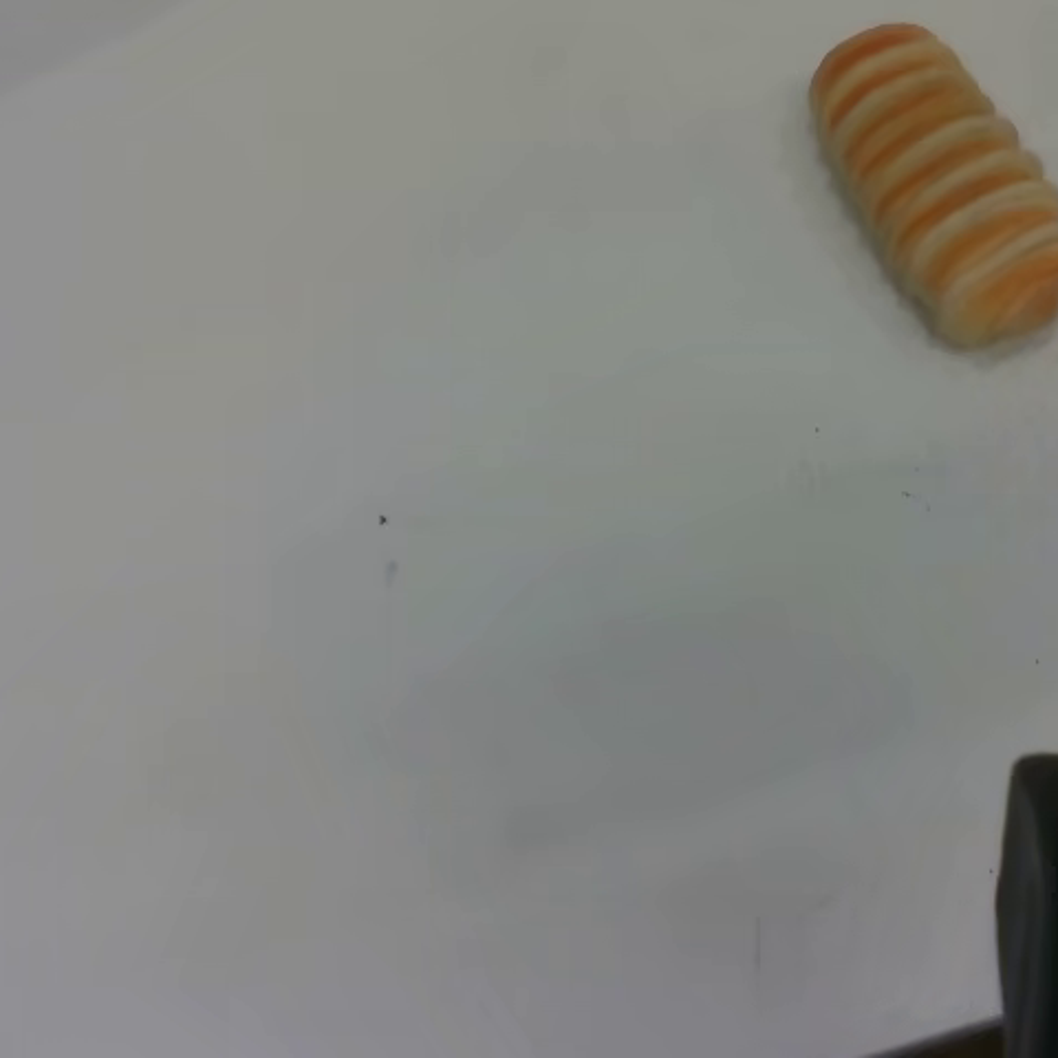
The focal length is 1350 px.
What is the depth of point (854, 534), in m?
0.473
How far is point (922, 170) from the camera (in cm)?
49.1
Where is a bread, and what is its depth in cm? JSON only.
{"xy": [951, 184], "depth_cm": 48.5}
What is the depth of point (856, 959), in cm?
40.7
